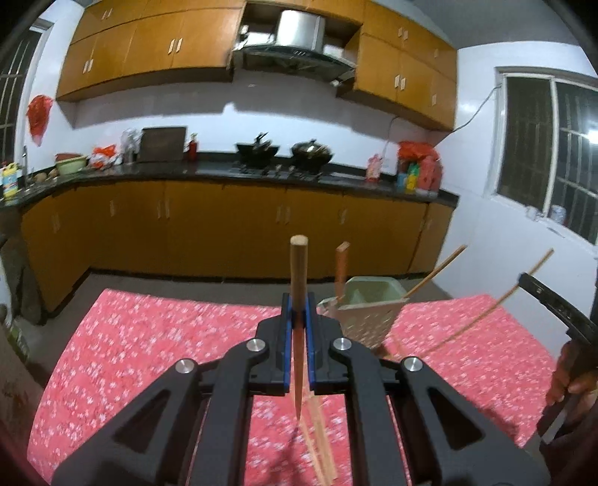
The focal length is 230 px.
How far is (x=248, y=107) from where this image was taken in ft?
5.23

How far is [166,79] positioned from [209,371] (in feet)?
6.55

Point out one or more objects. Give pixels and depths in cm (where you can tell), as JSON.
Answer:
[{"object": "holder", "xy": [368, 310], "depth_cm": 31.2}, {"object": "red tablecloth", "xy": [150, 348], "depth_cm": 31.0}, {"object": "chopstick", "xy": [299, 273]}]

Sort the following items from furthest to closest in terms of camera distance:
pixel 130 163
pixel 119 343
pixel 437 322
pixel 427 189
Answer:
pixel 427 189 > pixel 130 163 > pixel 437 322 > pixel 119 343

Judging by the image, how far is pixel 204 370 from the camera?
6.5cm

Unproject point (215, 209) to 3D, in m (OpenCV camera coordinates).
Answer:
(-0.502, -0.207, 1.328)

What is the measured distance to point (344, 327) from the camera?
12.54 inches

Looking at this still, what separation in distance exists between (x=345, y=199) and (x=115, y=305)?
4.587ft

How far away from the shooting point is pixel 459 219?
171.2cm

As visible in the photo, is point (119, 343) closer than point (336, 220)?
Yes

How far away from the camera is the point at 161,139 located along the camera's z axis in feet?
4.84

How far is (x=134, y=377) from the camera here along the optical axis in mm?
246

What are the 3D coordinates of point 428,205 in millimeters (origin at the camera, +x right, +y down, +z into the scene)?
(1081, -321, 1666)

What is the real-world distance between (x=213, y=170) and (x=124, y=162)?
3.117 ft

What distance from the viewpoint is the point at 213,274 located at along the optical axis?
4.960ft

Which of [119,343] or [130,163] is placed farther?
[130,163]

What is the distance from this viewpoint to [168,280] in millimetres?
1463

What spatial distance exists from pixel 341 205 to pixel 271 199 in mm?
467
